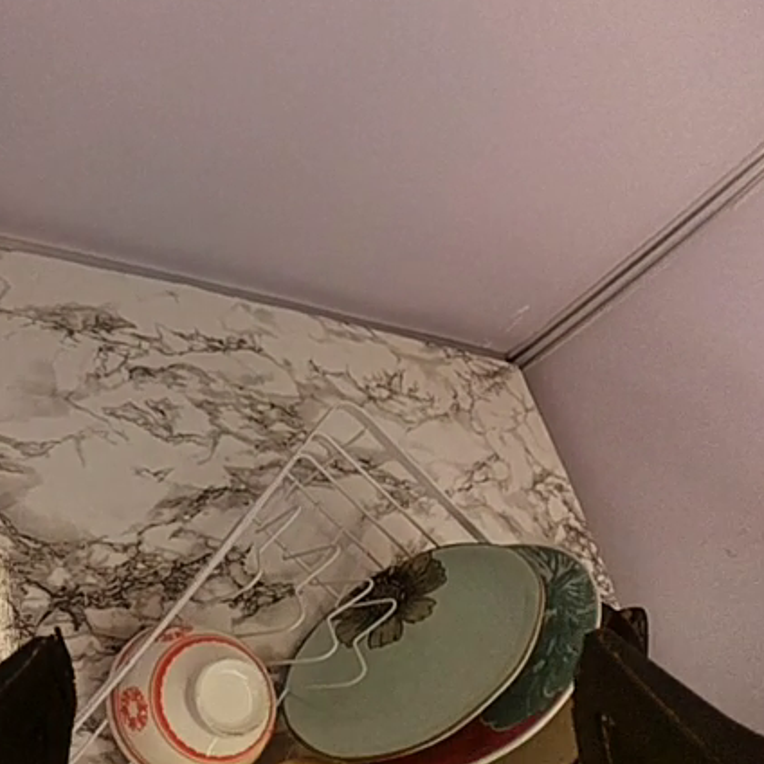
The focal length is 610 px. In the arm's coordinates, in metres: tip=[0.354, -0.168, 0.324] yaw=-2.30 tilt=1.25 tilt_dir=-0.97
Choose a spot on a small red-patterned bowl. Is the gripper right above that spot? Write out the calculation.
Small red-patterned bowl: pixel (193, 703)
Spot straight below the gripper: (14, 742)
Offset right in the image ≈ 0.082 m
Offset up in the image ≈ 0.036 m
Image right, in the arm's axes = (cos(yaw), sin(yaw)) = (cos(-2.30), sin(-2.30)) = (-0.666, -0.746)
Image up, in the arm's axes = (-sin(yaw), cos(yaw)) = (0.746, -0.666)
Move = offset right * image right + offset up * image up = 0.082 * (-0.666, -0.746) + 0.036 * (0.746, -0.666) = (-0.028, -0.085) m
Target = tip + move = (0.354, -0.168) + (-0.028, -0.085) = (0.326, -0.253) m
Distance to move = sqrt((-0.028)^2 + (-0.085)^2) = 0.089 m
Lined up (within 0.02 m)? 0.089 >= 0.02, so no
